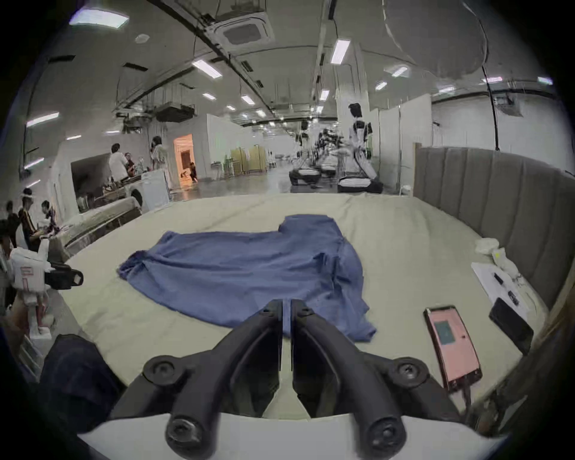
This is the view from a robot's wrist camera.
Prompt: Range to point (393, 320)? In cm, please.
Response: ~21.9 cm

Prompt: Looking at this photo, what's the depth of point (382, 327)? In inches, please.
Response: ~8.4 in

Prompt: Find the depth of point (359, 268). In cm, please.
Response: ~34.3 cm

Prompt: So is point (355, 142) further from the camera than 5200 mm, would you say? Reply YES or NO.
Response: NO

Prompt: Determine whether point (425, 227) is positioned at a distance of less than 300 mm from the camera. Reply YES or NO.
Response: NO

